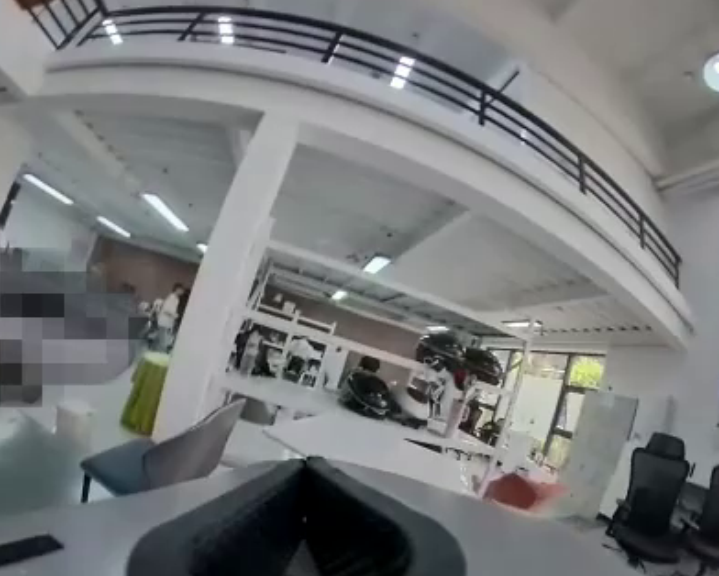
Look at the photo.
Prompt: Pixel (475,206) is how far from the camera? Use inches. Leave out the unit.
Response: 69.2

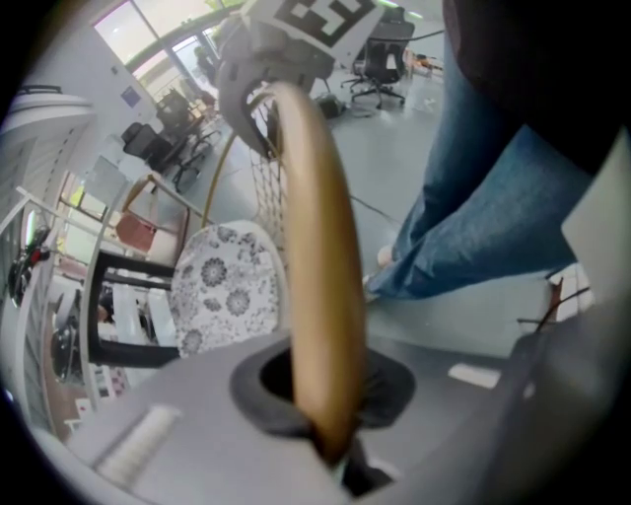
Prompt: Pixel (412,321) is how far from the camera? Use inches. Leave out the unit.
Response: 28.7

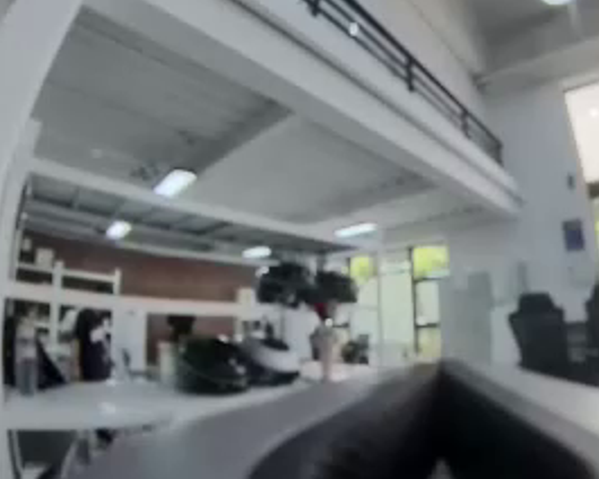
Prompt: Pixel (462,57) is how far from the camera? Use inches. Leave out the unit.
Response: 172.1

